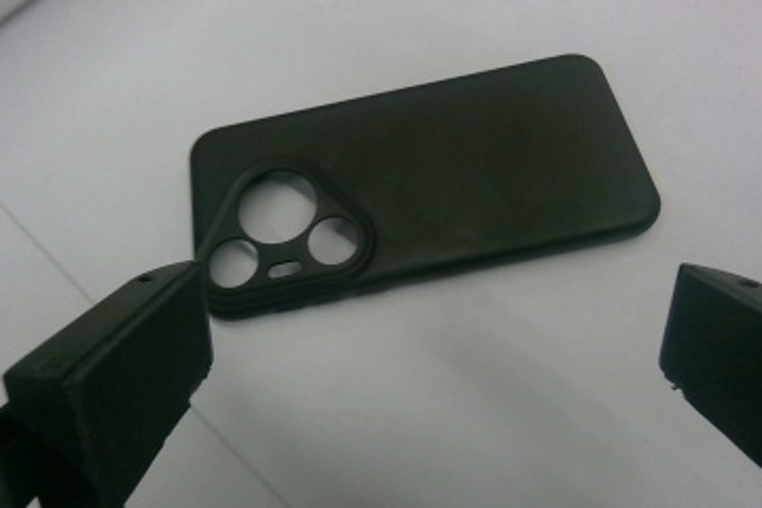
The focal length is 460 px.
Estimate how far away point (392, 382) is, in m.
0.15
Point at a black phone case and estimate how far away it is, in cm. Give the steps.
Location: (479, 170)
Edges: (196, 230), (630, 138)
Apparent size = √((630 − 196)² + (230 − 138)²) = 444 px
True size ≈ 16.2 cm
Distance = focal length × true size ÷ apparent size = 460 × 16.2 ÷ 444 = 16.8 cm
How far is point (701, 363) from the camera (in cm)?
8.3
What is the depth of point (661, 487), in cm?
13.5
